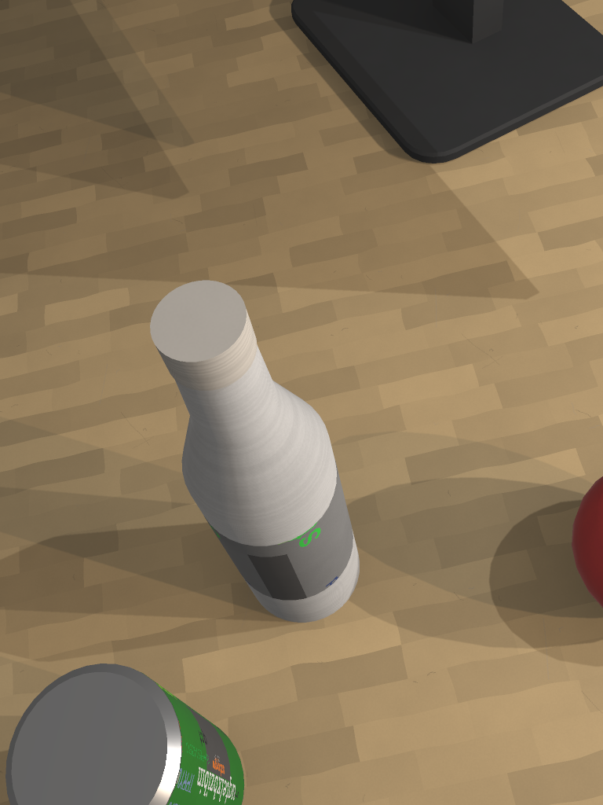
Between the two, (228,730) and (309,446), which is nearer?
(309,446)

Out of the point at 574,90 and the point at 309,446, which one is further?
the point at 574,90

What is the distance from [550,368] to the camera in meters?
0.497

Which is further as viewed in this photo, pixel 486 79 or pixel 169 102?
pixel 169 102

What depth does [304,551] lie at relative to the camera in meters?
0.361

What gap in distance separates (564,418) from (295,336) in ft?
0.548

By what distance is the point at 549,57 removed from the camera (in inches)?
23.89

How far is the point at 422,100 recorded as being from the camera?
604 mm

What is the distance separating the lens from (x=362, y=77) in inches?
24.58

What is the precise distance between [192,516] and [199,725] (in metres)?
0.149

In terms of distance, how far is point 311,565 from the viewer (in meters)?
0.377

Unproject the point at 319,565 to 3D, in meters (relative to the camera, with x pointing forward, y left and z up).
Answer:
(0.382, -0.008, -0.073)

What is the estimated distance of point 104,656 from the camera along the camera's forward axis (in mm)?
451

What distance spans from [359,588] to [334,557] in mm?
66

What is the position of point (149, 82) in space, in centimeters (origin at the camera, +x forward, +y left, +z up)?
(67.0, 11.9, 24.9)

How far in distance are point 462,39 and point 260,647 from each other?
1.494 ft

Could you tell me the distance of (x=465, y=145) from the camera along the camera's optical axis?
57.9 cm
